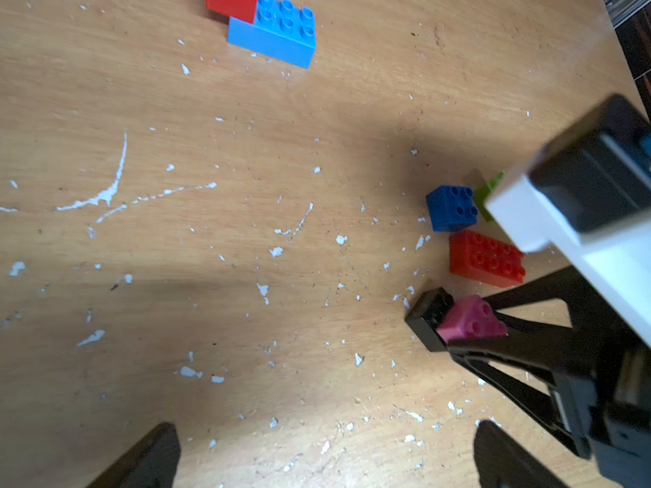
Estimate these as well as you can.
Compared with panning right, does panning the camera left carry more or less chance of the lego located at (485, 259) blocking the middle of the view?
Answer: less
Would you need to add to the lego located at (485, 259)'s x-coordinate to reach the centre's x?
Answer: no
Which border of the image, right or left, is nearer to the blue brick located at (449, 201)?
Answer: right
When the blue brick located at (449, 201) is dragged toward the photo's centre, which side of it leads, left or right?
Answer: left
